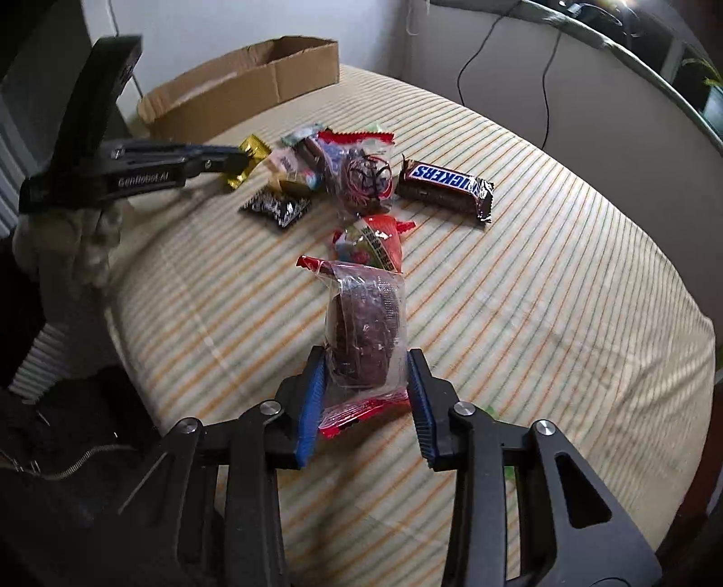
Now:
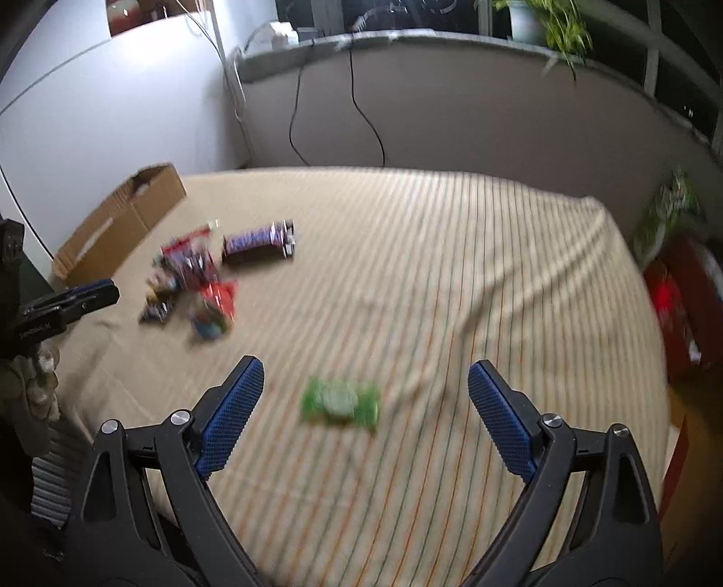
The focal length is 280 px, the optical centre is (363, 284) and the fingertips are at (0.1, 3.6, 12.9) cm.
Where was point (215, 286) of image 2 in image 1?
[385, 215]
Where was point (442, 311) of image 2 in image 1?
[607, 377]
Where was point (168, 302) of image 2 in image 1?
[298, 203]
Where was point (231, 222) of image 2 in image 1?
[405, 140]
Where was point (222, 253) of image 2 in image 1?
[400, 177]
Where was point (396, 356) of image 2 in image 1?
[563, 411]
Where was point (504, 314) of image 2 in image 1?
[639, 404]
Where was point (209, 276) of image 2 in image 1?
[381, 199]
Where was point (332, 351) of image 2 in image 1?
[513, 377]
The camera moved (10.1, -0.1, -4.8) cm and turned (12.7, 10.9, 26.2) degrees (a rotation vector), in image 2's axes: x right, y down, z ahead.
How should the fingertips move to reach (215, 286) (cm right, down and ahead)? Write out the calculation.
In image 1: (385, 215)
Lens distortion: too large to triangulate
Depth by eye ≈ 22.0 cm
Right of the camera ≈ -12.9 cm
Down from the camera ≈ 0.2 cm
Offset = (right, down, depth) - fingertips = (-12.9, 0.2, 22.0) - (0.1, 3.6, 12.9) = (-13.0, -3.4, 9.1) cm
Between the fingers? no
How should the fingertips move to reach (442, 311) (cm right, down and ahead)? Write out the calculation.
In image 1: (607, 377)
Lens distortion: too large to triangulate
Depth by eye ≈ 19.7 cm
Right of the camera ≈ 5.8 cm
Down from the camera ≈ 2.0 cm
Offset = (right, down, depth) - fingertips = (5.8, 2.0, 19.7) - (0.1, 3.6, 12.9) = (5.7, -1.6, 6.8) cm
Between the fingers? no
